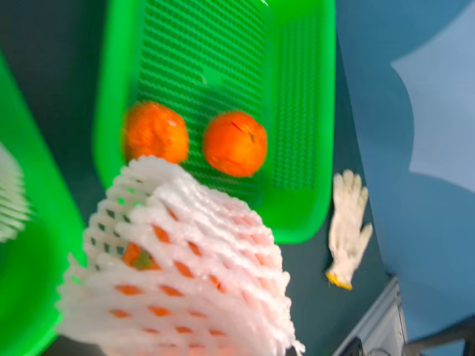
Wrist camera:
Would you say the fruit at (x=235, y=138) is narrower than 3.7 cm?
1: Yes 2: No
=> 2: No
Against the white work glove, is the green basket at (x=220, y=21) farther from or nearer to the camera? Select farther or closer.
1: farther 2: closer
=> 2: closer
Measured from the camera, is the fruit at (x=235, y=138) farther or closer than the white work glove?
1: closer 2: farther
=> 1: closer
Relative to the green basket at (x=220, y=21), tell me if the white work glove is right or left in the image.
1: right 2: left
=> 1: right
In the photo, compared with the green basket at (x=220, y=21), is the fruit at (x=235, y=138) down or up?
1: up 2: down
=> 2: down
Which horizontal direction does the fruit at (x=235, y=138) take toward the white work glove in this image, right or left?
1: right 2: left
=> 1: right
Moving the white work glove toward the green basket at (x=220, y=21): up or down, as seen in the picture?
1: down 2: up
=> 2: up
